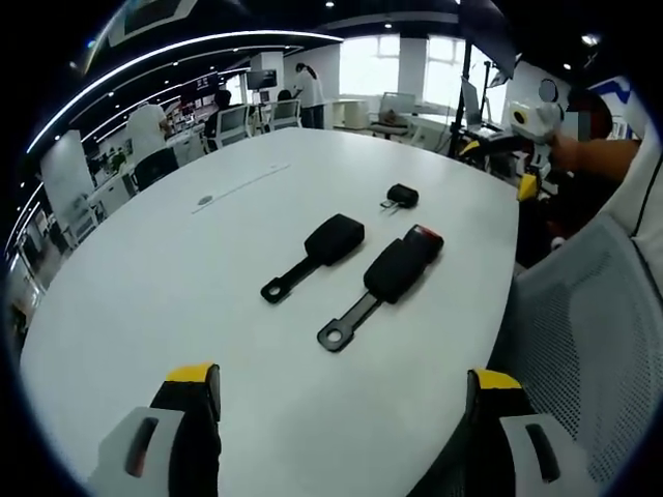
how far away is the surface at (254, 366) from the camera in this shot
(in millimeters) About 185 millimeters
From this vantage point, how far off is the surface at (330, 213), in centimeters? About 36.1 centimeters
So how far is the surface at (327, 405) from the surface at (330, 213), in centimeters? About 28.7 centimeters
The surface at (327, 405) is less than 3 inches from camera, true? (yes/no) No
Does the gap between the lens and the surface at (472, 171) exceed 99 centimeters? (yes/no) No
